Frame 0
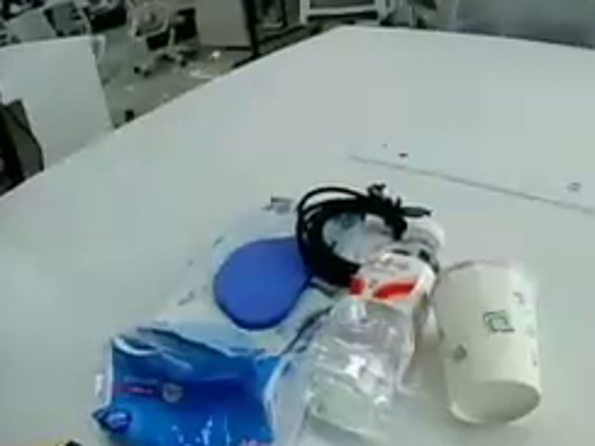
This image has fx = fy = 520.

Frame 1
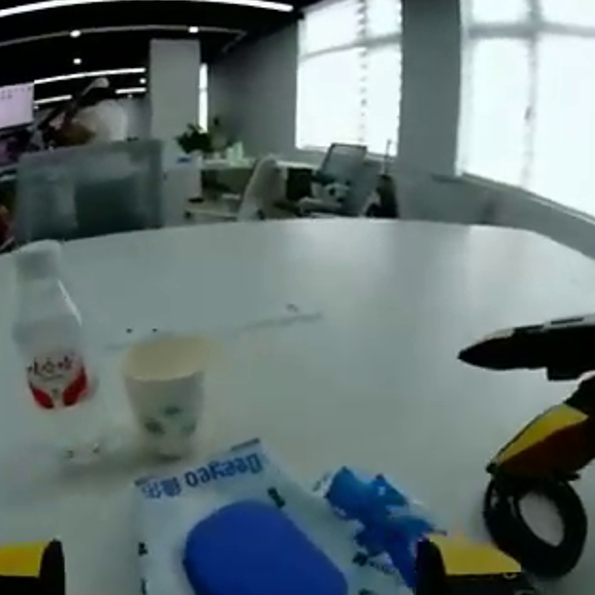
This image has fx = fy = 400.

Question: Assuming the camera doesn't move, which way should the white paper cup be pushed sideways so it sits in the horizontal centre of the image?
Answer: right

